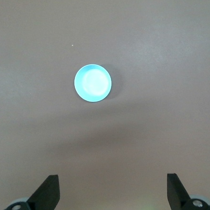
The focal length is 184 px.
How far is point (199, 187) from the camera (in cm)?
66.5
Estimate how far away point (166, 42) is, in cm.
58.5
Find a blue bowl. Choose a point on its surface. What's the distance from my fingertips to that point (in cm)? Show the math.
Where the fingertips would meet: pixel (113, 176), depth ~ 16.4 cm
Blue bowl: pixel (93, 83), depth ~ 60.9 cm
Ahead = object depth - fingertip depth = 60.9 - 16.4 = 44.5 cm
Right of the fingertips ~ -9.6 cm
Down from the fingertips ~ -14.8 cm
Straight-line distance = sqrt(ahead**2 + right**2 + down**2) = sqrt(44.5**2 + (-9.6)**2 + (-14.8)**2) = 47.9 cm
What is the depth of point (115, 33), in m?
0.59
